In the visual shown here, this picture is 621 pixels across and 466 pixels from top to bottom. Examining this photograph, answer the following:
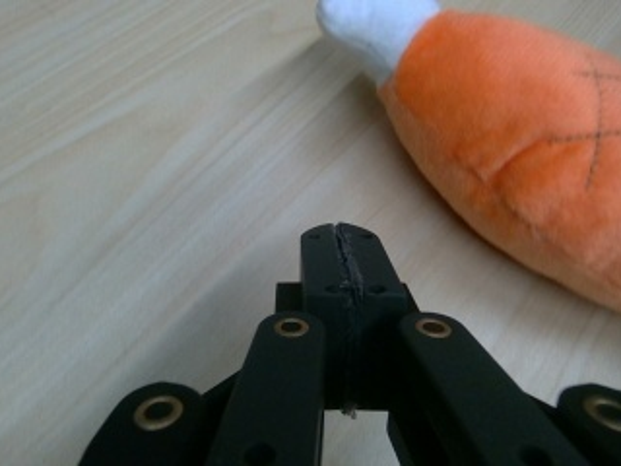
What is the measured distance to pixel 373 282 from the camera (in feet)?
0.268

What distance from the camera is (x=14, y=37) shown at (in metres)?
0.166

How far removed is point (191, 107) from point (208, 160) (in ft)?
0.082

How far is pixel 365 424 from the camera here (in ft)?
0.410

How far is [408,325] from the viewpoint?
0.073m

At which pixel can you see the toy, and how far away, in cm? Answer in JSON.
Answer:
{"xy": [557, 166], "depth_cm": 11.5}

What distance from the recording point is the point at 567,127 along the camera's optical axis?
0.381ft

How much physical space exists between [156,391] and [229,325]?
74 millimetres

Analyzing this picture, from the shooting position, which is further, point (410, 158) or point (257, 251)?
point (410, 158)

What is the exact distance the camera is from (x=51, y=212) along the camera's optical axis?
5.51 inches

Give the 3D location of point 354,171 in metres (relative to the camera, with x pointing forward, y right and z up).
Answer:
(0.160, 0.016, 0.023)

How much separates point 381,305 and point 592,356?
108 millimetres

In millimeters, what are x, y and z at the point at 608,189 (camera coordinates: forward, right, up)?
(113, 79, 12)

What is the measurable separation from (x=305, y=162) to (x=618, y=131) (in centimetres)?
9.6

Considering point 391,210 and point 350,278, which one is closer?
point 350,278

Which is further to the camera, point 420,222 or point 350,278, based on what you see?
point 420,222

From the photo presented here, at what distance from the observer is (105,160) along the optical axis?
150mm

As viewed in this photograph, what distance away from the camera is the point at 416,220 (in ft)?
0.508
